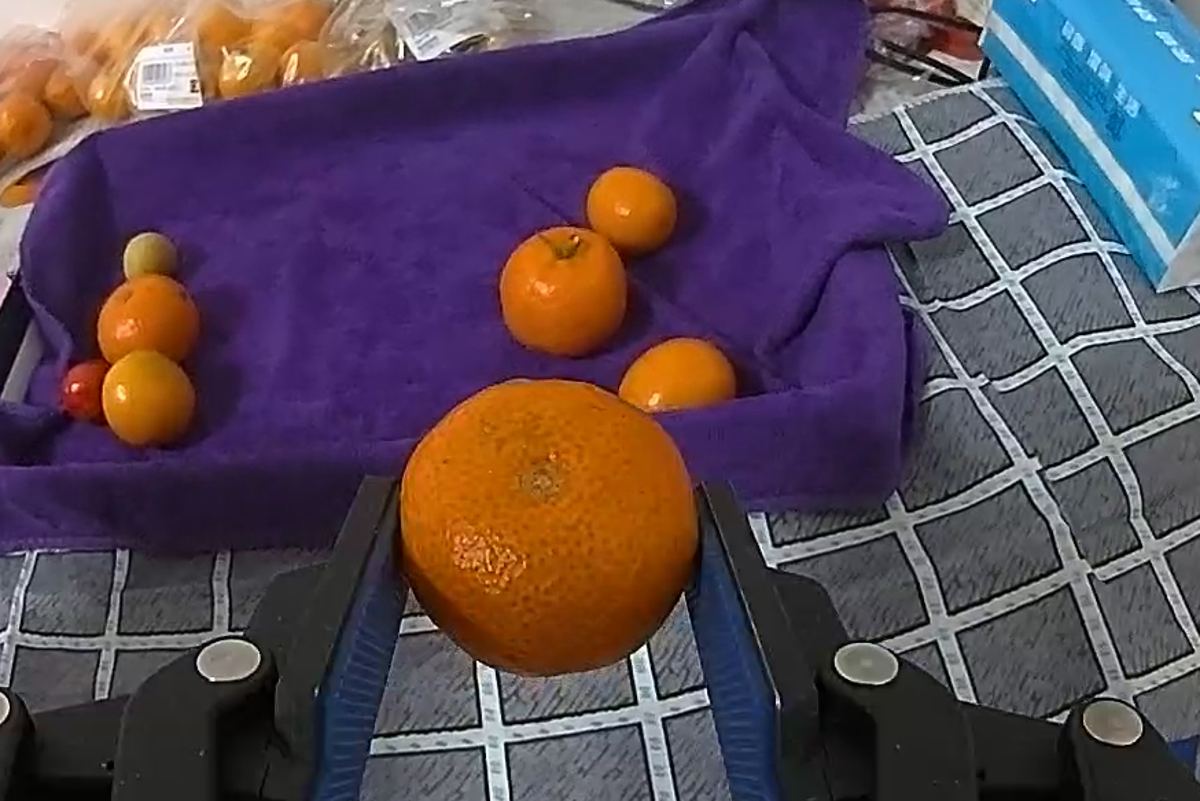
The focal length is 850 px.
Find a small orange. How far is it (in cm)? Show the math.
Location: (566, 290)
Edges: (562, 227), (562, 355)
Span in pixels = 355 - 227 = 128 px
True span: about 4.1 cm
Depth = focal length * true span / span in pixels = 850 * 4.1 / 128 = 27.2 cm
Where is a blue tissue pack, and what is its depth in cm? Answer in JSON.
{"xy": [1199, 173], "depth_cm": 22.5}
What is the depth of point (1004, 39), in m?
0.331
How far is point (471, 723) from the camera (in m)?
0.208
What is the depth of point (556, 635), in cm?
9.6
